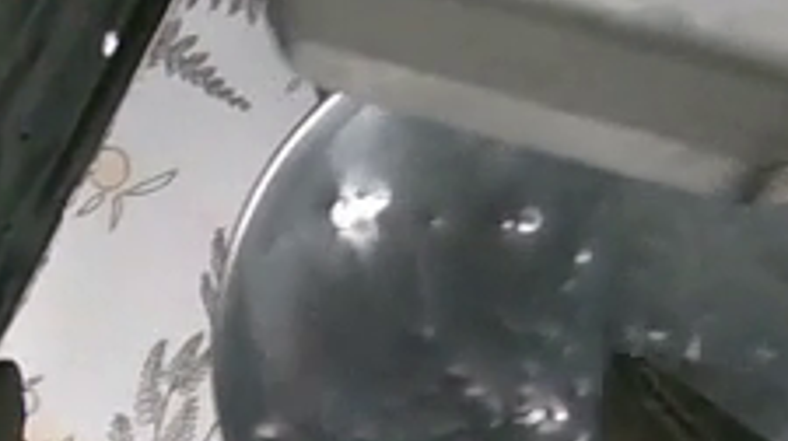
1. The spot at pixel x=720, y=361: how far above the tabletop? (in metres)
0.101 meters
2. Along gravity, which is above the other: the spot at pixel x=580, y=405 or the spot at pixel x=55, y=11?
the spot at pixel x=580, y=405
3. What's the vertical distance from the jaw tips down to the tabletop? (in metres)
0.110 meters
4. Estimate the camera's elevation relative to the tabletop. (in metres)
0.250 meters
